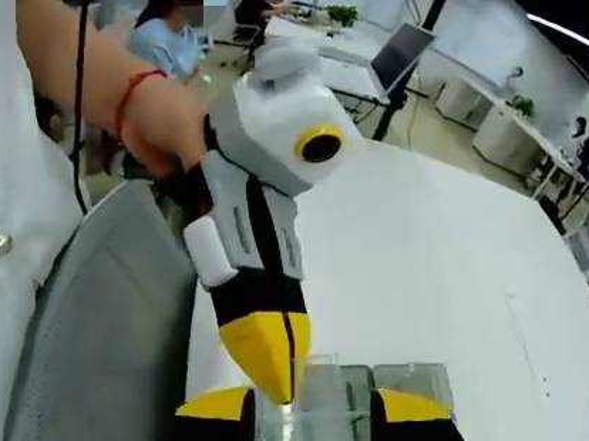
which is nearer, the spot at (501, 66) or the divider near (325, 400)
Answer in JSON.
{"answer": "divider near (325, 400)"}
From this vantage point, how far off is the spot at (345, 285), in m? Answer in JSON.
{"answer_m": 0.417}
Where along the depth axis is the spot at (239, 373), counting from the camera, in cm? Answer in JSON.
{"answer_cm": 29.4}
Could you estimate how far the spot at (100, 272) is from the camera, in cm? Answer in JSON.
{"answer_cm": 22.8}
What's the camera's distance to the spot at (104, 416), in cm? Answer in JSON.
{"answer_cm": 18.8}
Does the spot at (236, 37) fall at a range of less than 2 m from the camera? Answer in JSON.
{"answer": false}
